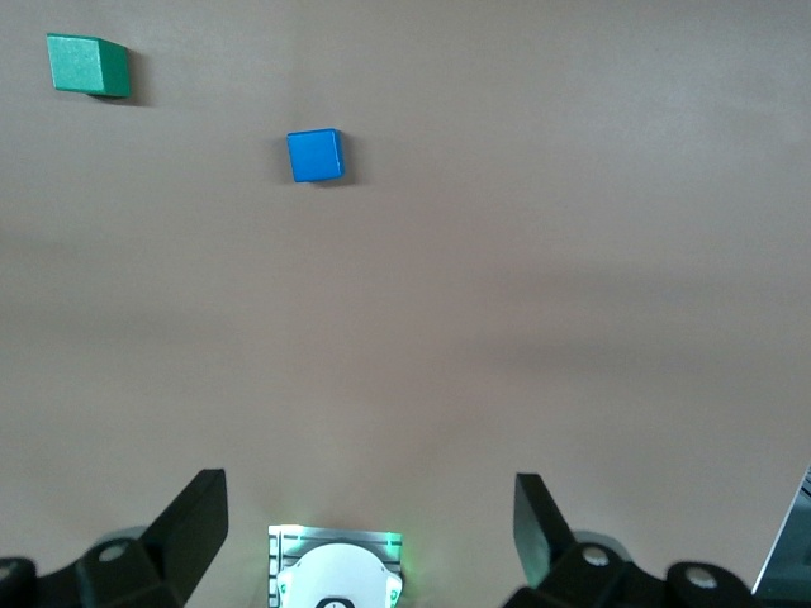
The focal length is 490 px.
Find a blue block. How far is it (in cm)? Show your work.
Position in the image: (317, 155)
Opposite edges: (291, 159), (341, 152)
Size in the image = √((341 − 291)² + (159 − 152)²) = 50 px
Real size ≈ 5.3 cm
Depth = focal length × real size / size in the image = 490 × 5.3 / 50 = 51.9 cm
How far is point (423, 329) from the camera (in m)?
0.62
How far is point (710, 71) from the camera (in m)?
0.53
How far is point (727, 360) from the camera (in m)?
0.65
